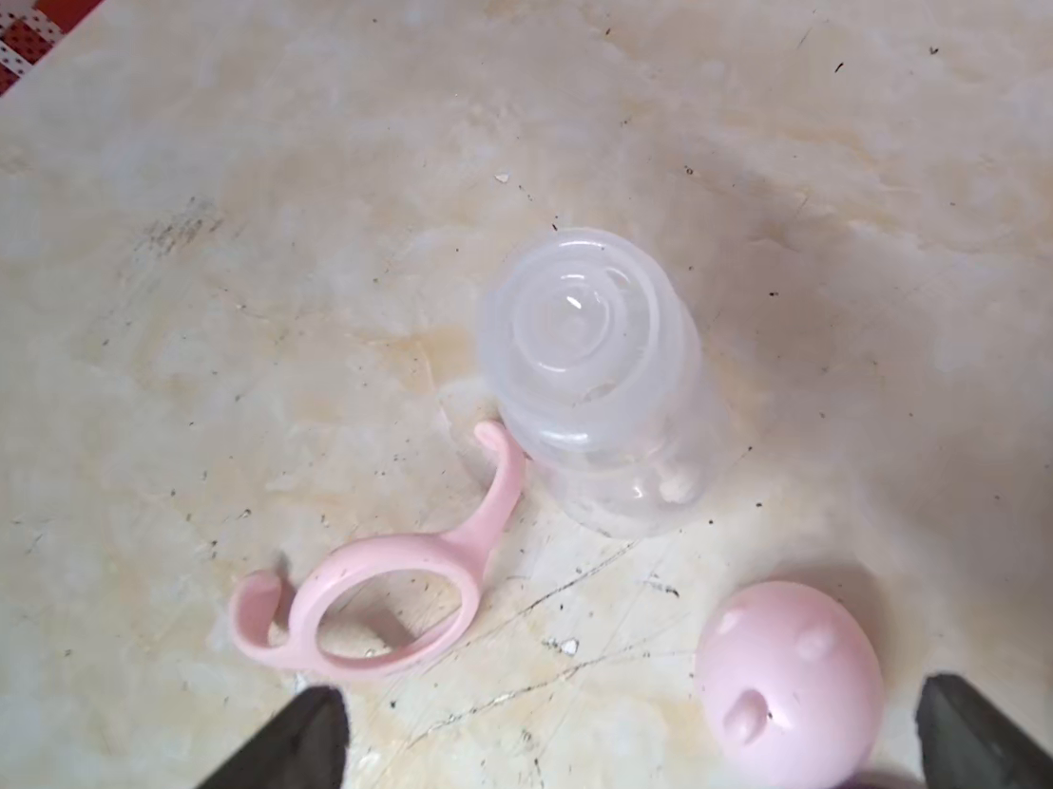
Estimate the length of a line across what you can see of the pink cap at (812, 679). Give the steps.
True span ~ 6.2 cm
Edge pixels: (705, 716), (875, 659)
Span in pixels = sqrt((875 - 705)**2 + (716 - 659)**2) = 179 px
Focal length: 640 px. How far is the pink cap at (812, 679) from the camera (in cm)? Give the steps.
Distance from the camera = focal length * true span / span in pixels = 640 * 6.2 / 179 = 22.2 cm
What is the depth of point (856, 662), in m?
0.218
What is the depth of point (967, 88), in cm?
32.5
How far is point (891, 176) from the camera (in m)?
0.316
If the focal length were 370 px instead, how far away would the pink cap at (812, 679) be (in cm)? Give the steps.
Distance from the camera = focal length * true span / span in pixels = 370 * 6.2 / 179 = 12.8 cm
